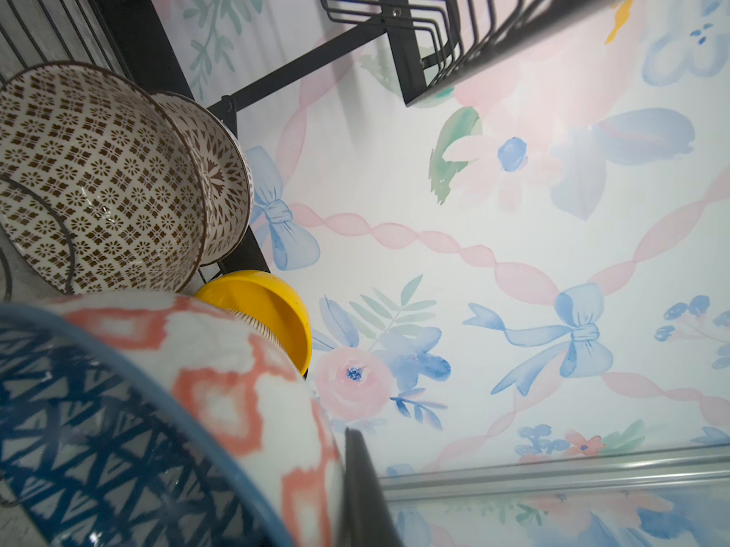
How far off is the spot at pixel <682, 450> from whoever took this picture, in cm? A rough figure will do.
51cm

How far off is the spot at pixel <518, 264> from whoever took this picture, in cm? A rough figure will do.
38cm

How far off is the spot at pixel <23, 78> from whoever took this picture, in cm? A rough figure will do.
12cm

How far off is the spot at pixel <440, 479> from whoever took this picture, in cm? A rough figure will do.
55cm

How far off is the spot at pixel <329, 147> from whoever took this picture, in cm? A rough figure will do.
32cm

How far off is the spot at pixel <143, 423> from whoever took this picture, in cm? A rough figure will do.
11cm

